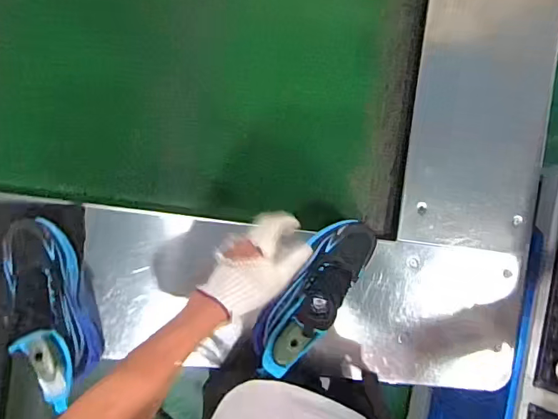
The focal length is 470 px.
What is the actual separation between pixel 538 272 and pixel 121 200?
2.579 feet

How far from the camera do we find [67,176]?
2.496ft

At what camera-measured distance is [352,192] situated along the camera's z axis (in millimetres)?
792

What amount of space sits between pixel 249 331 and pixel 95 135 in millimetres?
403

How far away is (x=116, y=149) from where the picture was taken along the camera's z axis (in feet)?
2.558

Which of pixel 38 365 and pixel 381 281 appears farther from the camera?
pixel 381 281

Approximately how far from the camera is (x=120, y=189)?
773 mm

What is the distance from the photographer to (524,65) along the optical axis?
0.781 m

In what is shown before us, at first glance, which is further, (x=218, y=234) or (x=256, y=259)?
(x=218, y=234)

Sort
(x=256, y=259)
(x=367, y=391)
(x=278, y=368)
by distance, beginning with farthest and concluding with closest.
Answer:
(x=367, y=391), (x=278, y=368), (x=256, y=259)

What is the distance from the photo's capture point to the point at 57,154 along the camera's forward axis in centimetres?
76.3

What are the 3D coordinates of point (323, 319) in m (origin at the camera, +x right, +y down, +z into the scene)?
(0.062, 0.152, 0.654)

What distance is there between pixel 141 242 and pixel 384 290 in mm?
405

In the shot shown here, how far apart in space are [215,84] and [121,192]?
231 millimetres

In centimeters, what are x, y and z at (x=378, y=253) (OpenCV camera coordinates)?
(16.4, 7.3, 77.2)

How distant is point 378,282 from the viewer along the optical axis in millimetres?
777

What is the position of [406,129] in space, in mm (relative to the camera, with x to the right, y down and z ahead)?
(215, -136, 784)

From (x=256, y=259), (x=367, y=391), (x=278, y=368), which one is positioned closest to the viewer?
(x=256, y=259)

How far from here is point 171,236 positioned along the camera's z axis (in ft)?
2.595

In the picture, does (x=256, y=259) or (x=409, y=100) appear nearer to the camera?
(x=256, y=259)

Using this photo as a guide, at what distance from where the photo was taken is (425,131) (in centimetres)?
77.9

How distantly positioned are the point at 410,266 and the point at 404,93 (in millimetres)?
291

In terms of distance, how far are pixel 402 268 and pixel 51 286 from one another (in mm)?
529
